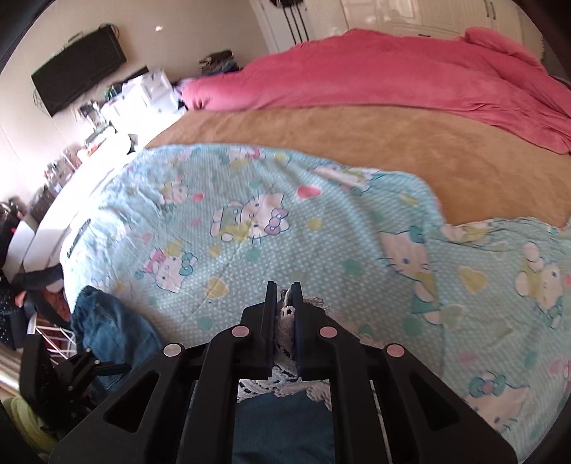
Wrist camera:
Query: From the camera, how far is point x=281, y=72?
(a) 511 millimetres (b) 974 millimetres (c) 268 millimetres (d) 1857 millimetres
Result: a
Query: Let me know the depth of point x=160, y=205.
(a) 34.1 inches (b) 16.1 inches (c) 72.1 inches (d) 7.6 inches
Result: b
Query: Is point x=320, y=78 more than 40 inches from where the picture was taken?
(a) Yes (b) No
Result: b
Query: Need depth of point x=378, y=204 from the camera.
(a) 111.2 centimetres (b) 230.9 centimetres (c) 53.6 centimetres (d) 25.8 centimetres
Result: d
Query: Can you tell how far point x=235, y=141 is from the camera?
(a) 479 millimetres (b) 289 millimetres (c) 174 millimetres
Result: a
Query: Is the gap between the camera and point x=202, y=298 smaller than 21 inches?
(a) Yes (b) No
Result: a
